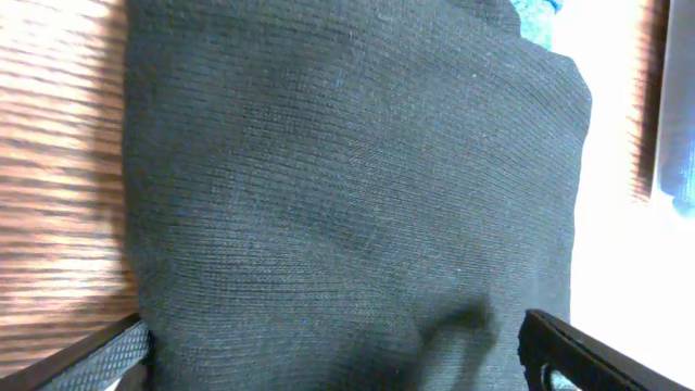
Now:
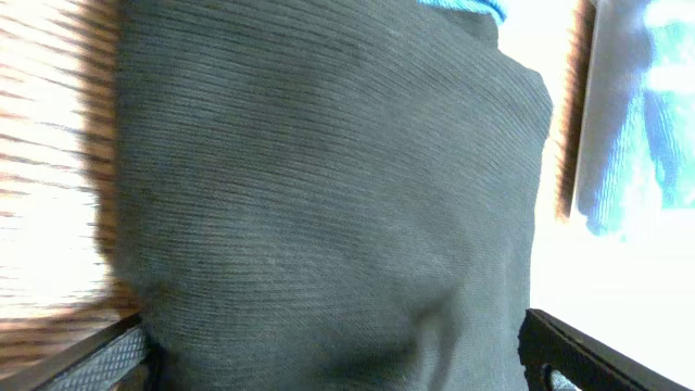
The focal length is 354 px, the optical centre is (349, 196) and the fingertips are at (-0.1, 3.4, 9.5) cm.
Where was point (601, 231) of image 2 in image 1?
[689, 211]
